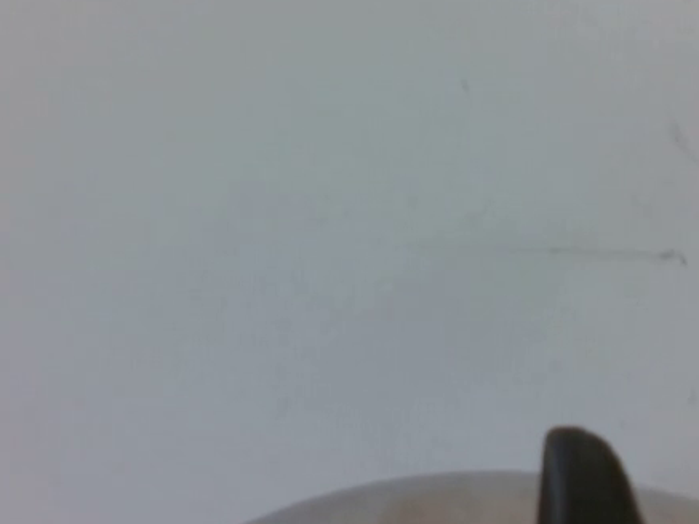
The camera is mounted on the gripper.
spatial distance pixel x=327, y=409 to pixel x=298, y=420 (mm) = 19
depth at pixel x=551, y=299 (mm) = 475
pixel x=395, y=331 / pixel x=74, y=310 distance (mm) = 176
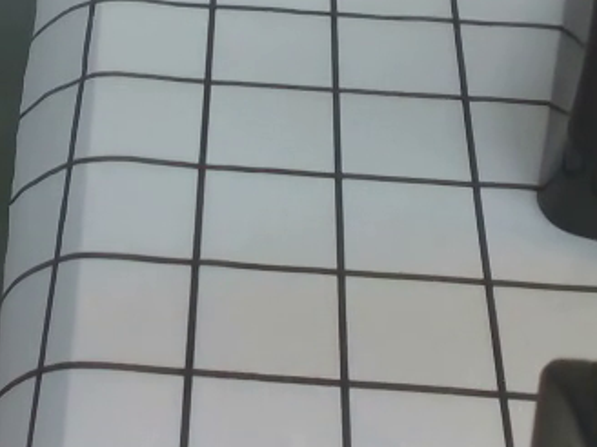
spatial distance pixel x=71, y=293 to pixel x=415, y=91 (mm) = 166
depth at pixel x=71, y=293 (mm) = 389
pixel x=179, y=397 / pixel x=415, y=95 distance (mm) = 166
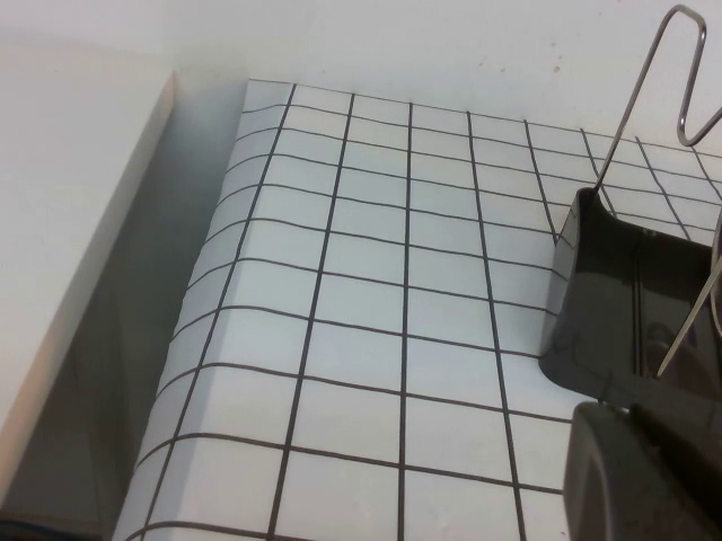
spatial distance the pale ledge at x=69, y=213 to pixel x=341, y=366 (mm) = 215
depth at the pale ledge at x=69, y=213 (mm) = 440
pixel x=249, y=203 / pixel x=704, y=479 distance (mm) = 410
